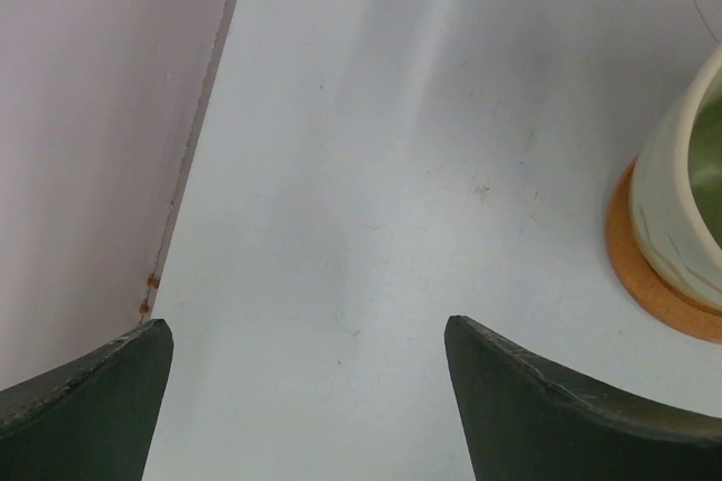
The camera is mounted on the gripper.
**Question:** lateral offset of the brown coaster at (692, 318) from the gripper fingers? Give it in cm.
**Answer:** right 14.7cm

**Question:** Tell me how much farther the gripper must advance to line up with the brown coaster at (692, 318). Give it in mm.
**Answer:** 21mm

